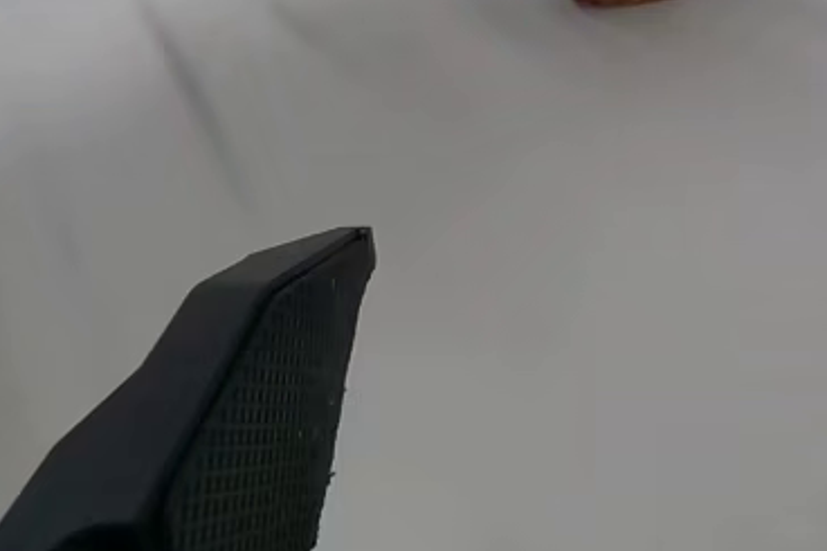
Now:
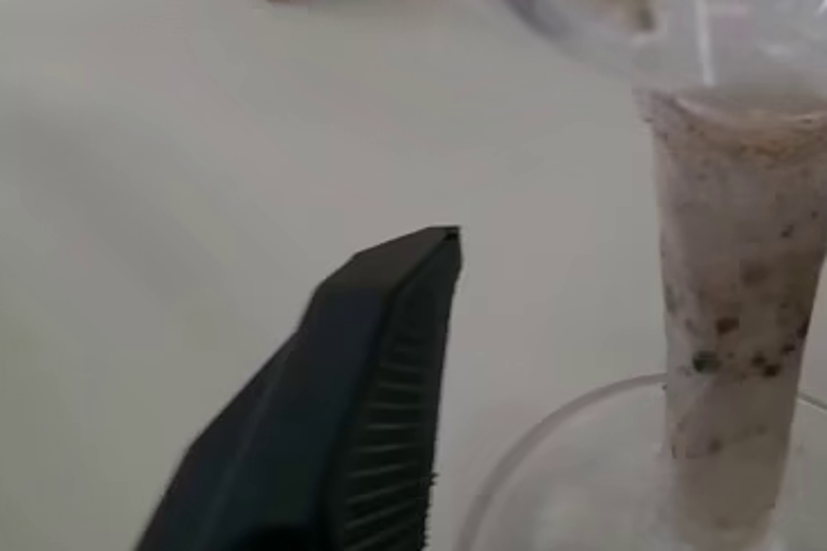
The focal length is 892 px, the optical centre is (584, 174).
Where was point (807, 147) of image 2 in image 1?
moved
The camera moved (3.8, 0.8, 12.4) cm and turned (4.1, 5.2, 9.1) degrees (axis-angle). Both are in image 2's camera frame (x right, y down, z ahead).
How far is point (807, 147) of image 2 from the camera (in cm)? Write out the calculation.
Match in image 1: it moved, so can't triangulate
Depth ≈ 7.1 cm
